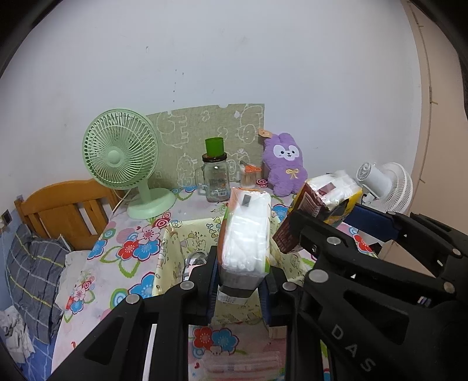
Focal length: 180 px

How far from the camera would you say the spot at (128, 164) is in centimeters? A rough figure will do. I'd say 36 centimeters.
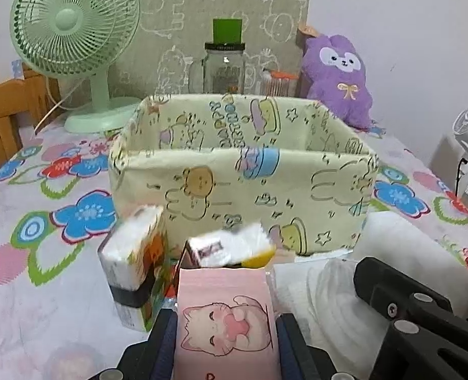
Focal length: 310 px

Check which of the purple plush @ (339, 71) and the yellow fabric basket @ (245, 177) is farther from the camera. The purple plush is the farther one.
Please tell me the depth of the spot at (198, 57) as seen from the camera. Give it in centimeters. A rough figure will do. Approximately 64 centimeters.
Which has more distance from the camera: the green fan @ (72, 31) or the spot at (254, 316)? Looks like the green fan @ (72, 31).
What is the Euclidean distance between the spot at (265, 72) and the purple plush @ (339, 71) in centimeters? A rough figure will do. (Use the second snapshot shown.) It comes to 15 centimeters.
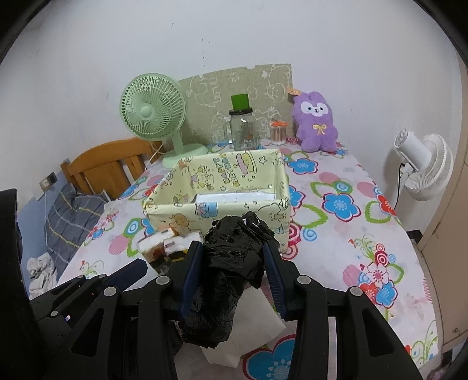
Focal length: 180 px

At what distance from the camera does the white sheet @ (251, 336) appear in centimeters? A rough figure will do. 15 centimeters or so.
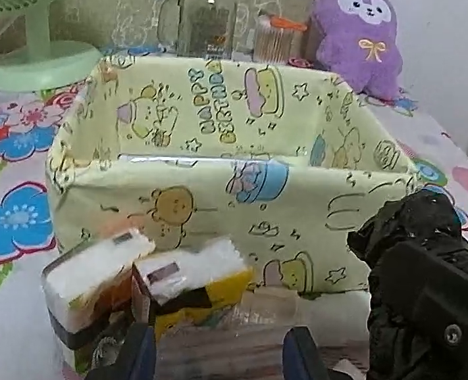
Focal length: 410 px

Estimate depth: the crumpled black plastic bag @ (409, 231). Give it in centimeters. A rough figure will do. 12 centimeters.
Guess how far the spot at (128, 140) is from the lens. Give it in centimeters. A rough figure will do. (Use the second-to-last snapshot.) The depth is 70 centimeters.
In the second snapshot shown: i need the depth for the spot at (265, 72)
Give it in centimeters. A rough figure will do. Its depth is about 61 centimeters.
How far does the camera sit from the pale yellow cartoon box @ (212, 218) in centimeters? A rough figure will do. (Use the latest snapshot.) Roughly 20 centimeters.
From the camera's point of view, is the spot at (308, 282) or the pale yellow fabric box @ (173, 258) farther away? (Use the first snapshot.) That's the pale yellow fabric box @ (173, 258).
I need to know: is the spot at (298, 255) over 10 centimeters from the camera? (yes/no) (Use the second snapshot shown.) yes
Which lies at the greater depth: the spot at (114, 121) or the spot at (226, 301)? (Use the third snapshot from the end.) The spot at (114, 121), by depth.
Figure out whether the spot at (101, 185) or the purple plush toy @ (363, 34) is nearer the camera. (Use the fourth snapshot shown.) That would be the spot at (101, 185).
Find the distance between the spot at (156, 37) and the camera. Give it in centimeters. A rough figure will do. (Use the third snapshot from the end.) That's 61 centimeters.
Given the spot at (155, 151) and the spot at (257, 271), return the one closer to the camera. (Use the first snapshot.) The spot at (257, 271) sits closer.
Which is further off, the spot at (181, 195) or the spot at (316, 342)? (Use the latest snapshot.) The spot at (316, 342), by depth.
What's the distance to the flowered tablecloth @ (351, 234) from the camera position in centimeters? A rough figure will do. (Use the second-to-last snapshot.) Maybe 24 centimeters.
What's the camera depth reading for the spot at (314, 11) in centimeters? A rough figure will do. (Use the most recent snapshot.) Somewhere near 57 centimeters.
